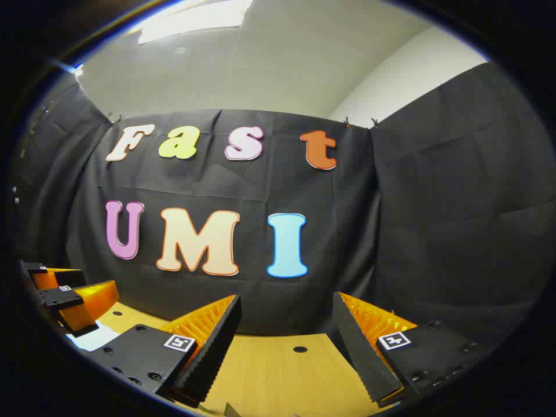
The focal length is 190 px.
The black cloth wall located at 439,202 — depth? Answer in a sentence.
Answer:
It's 53.7 centimeters away.
Could you tell me how far apart the black cloth wall located at 439,202 and pixel 419,117 really are? Tell me briefly.
Answer:
About 53.3 centimeters, straight-line.
What's the z-distance of pixel 307,303 from the camera? Answer in a sentence.
Answer:
It's 71.2 centimeters away.
Please verify whether the lens is less than 500 centimeters from pixel 245,104.
Answer:
Yes
camera to pixel 419,117 distance pls
Tell me briefly.
Answer:
Depth: 63.7 centimeters.
I need the actual distance from pixel 251,305 to pixel 307,303, not the on-screen one. Tell me briefly.
Answer:
Estimated: 24.5 centimeters.
Work out how far pixel 307,237 is from pixel 324,135. Tell me briefly.
Answer:
Estimated: 65.8 centimeters.
